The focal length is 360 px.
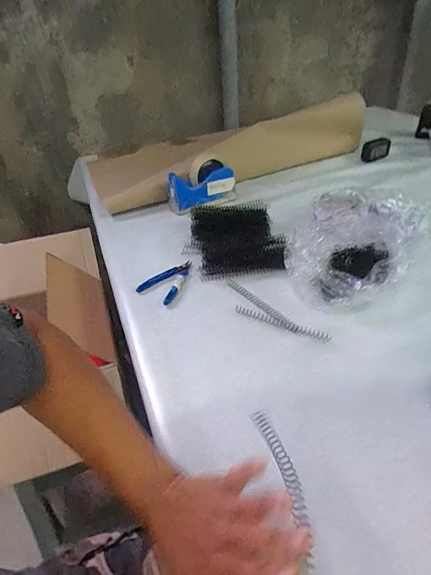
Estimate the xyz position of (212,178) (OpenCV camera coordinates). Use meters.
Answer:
(-0.007, -0.254, 0.838)

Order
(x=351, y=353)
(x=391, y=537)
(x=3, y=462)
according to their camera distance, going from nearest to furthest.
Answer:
(x=391, y=537) < (x=351, y=353) < (x=3, y=462)

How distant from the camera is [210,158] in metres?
0.826

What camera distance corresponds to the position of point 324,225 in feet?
2.179

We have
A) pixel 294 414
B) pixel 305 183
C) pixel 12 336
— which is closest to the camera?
pixel 12 336

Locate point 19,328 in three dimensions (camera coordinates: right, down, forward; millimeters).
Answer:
(-168, 35, 307)

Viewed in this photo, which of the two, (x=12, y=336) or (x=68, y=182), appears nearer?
(x=12, y=336)

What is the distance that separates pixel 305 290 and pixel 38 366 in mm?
412

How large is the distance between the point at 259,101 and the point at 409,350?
121.9 centimetres

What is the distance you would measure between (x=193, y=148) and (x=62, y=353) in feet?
3.415

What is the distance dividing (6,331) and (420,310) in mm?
574

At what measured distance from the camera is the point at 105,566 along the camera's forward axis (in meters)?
0.422

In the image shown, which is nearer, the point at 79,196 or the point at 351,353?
the point at 351,353

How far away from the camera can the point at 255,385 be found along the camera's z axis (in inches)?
18.16

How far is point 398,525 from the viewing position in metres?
0.334

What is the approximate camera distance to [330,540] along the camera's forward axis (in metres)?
0.324

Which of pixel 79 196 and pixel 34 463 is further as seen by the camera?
pixel 79 196

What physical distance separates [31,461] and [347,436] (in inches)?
19.14

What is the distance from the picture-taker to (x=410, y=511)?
0.341 meters

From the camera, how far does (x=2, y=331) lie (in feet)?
0.946

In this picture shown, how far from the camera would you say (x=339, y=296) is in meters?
0.551

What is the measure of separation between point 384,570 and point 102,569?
0.309 metres

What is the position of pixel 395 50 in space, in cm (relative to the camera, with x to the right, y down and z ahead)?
(73.5, -96.7, 146.4)
